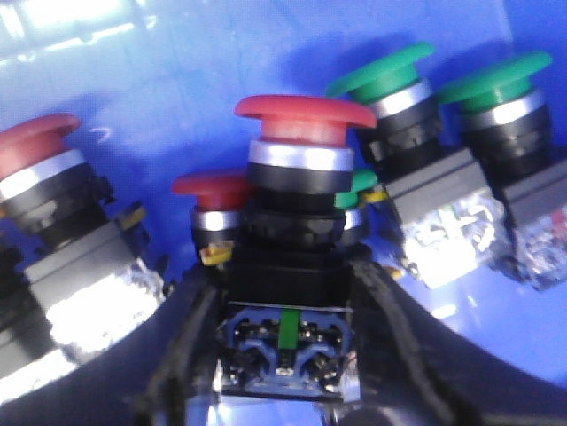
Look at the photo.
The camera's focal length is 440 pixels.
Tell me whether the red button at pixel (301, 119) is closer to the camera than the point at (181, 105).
yes
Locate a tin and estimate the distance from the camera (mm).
no tin in this image
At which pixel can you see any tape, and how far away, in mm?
not in view
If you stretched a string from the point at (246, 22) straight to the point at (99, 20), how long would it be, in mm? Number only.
51
